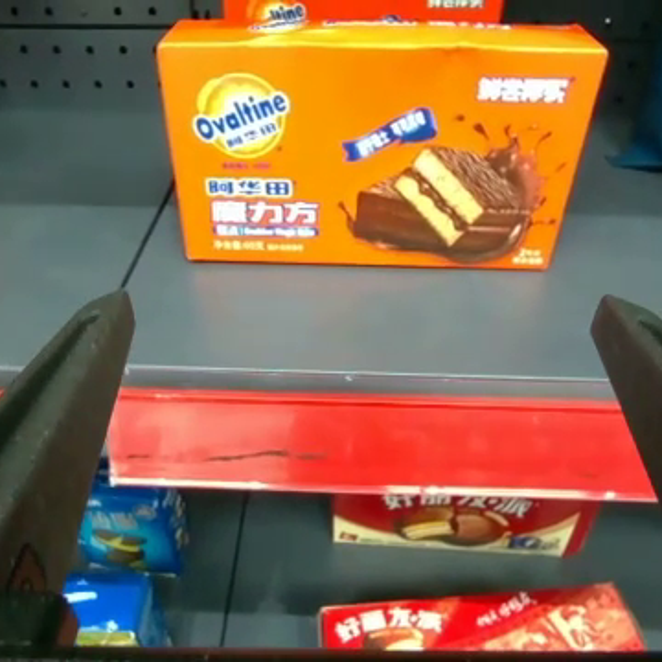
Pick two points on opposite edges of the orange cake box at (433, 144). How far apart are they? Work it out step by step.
Real size: about 18.5 cm
Edges: (169, 138), (579, 148)
Size in pixels = sqrt((579 - 169)^2 + (148 - 138)^2) = 410 px
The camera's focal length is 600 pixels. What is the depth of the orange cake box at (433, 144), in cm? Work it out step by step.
Depth = focal length * real size / size in pixels = 600 * 18.5 / 410 = 27.1 cm
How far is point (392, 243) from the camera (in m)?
0.294
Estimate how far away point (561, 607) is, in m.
0.481
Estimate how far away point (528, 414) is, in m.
0.233
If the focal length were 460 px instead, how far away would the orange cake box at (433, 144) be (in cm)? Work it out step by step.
Depth = focal length * real size / size in pixels = 460 * 18.5 / 410 = 20.8 cm
